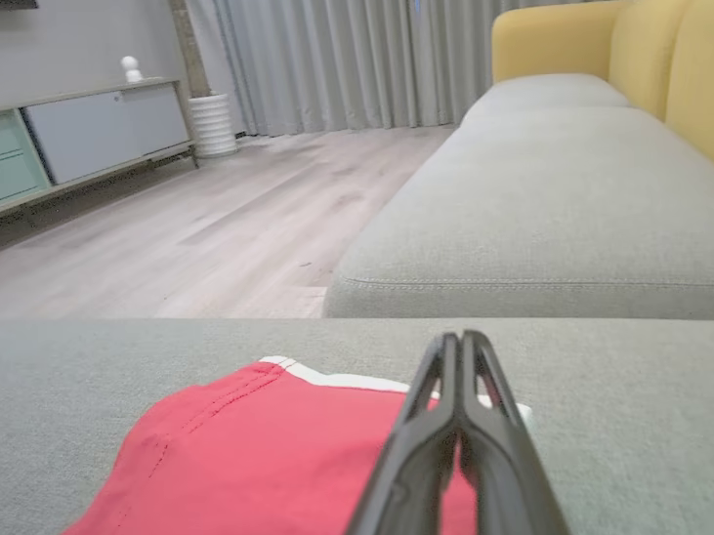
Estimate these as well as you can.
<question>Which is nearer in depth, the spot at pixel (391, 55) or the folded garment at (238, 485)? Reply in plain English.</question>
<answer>I'd say the folded garment at (238, 485).</answer>
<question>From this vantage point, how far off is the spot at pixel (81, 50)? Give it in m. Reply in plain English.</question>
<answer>2.76 metres.</answer>
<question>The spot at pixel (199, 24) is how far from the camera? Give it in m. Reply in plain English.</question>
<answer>Roughly 3.55 metres.</answer>
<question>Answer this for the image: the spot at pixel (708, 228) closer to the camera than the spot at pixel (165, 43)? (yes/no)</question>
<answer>yes</answer>
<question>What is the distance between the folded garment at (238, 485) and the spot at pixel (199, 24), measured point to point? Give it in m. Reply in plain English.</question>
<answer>About 3.90 metres.</answer>
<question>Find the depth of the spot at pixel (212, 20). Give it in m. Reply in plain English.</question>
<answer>It's 3.70 metres away.</answer>
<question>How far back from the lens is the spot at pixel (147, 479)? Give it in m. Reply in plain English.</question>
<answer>Somewhere near 0.18 metres.</answer>
